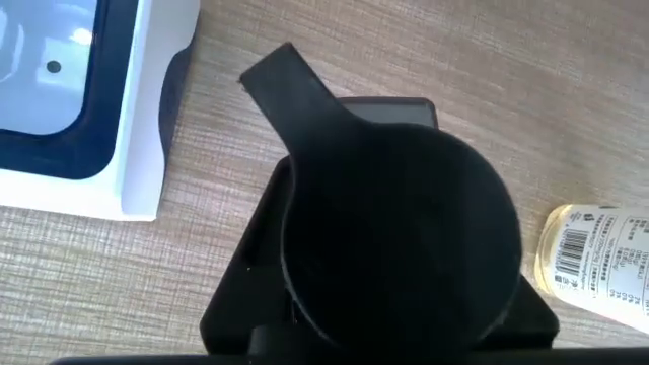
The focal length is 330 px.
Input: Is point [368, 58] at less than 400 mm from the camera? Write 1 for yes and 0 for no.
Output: 1
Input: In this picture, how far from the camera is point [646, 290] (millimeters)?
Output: 148 mm.
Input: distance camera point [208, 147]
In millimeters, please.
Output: 166 mm.
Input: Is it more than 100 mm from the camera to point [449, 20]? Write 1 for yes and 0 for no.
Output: 1
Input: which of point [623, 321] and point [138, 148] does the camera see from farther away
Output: Point [623, 321].
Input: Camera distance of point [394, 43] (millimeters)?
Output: 191 mm.
